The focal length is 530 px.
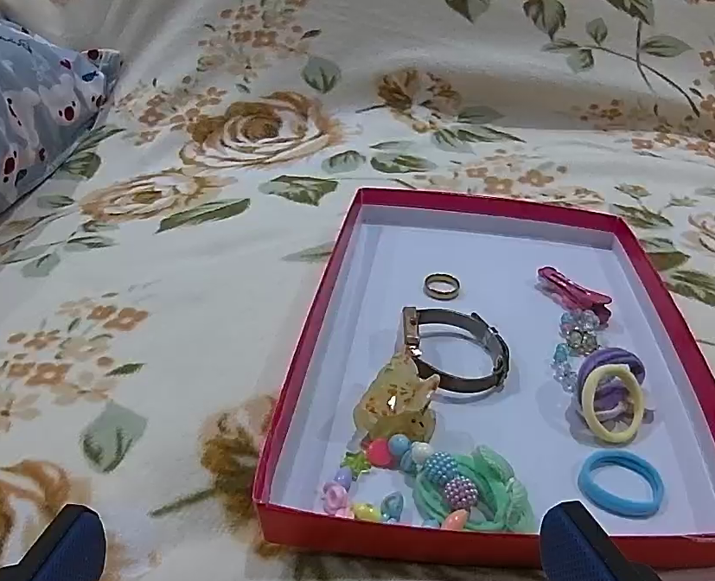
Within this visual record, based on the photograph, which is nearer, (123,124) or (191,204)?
(191,204)

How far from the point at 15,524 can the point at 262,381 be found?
15.9cm

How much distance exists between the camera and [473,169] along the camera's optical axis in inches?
21.01

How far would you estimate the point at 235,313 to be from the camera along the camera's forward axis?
1.118 feet

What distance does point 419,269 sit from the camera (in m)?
0.36

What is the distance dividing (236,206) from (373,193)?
0.510 ft

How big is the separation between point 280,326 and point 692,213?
0.41m

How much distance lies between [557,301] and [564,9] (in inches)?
18.19

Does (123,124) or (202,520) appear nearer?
(202,520)

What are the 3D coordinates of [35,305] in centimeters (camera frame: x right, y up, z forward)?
(-26.1, -0.6, 37.7)

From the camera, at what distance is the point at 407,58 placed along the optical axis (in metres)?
0.60

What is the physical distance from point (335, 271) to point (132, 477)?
0.17 metres

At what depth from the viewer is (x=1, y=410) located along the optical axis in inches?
10.98

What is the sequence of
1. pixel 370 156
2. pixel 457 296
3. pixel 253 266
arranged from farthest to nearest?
pixel 370 156 → pixel 253 266 → pixel 457 296

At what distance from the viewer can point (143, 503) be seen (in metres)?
0.23

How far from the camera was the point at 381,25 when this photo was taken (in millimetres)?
591

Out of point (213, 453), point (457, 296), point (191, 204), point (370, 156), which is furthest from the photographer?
point (370, 156)

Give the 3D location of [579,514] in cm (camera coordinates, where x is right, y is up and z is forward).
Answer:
(4.7, -4.5, 9.7)

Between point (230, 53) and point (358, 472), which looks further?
point (230, 53)

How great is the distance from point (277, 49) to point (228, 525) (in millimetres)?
558

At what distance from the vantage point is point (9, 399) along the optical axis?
288mm

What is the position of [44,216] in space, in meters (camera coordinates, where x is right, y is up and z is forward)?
(-0.349, 0.093, 0.523)

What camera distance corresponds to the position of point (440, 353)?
0.29m
